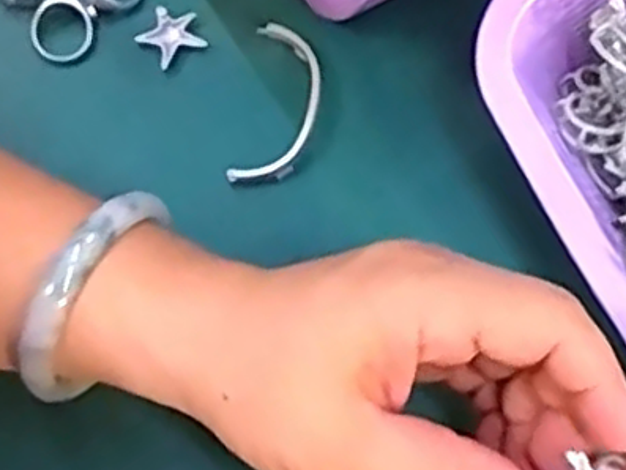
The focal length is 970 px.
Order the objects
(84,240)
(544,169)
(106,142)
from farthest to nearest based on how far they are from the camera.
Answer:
1. (106,142)
2. (544,169)
3. (84,240)

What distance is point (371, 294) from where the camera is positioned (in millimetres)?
241

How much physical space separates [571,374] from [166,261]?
0.114 m

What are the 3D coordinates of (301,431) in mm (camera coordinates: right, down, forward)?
(-3, 50, 245)

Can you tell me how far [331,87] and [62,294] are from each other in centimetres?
14.3

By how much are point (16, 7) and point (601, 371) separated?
0.255m

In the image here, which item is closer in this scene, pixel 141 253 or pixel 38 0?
pixel 141 253

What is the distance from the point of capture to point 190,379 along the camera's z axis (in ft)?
0.843

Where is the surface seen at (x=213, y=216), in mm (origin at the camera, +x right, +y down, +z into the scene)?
(-36, -7, 352)

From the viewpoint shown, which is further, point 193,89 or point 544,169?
point 193,89

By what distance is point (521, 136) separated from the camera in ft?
1.031

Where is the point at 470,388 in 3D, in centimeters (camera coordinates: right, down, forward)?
(4.8, 4.7, 29.5)

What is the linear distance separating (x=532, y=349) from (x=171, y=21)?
0.667 ft

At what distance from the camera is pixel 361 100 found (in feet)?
1.195

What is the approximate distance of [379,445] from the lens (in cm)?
24.4

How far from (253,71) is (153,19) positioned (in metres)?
0.044

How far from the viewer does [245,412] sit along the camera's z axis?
0.249m

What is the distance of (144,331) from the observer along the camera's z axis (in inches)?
10.39

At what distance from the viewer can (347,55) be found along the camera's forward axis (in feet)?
1.212

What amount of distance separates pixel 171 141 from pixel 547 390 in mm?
169

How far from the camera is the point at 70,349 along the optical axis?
270 mm

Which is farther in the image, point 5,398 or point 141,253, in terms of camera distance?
point 5,398

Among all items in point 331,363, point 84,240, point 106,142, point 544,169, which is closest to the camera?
point 331,363
